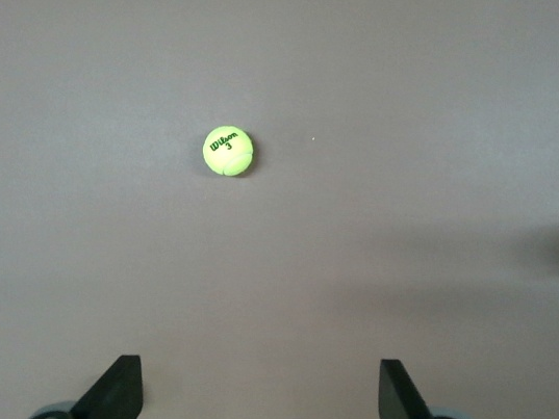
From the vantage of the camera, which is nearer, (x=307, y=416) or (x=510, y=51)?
(x=510, y=51)

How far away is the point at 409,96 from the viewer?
1.921ft

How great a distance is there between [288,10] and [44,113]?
39.1cm

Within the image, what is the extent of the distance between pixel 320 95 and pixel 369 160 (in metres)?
0.119

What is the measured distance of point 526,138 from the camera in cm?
58.3

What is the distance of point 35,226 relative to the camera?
2.045 feet

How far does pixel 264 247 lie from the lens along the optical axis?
0.610 m

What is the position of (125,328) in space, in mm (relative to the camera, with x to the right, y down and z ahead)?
(-243, 187, 629)

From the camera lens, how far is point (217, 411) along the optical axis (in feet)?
2.072

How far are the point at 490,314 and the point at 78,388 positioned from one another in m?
0.662

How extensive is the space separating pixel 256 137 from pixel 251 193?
83 mm

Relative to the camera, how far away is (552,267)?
59.2 cm

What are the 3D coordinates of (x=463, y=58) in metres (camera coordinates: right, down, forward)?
(0.263, -0.215, 0.579)

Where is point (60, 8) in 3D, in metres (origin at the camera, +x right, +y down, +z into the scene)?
(-0.317, -0.291, 0.600)

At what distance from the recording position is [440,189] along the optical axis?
593 millimetres

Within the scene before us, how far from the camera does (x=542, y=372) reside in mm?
603

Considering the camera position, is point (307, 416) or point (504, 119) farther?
point (307, 416)

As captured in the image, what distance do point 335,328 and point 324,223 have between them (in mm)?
164

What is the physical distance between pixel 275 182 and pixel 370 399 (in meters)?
0.372

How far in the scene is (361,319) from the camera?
0.610 meters
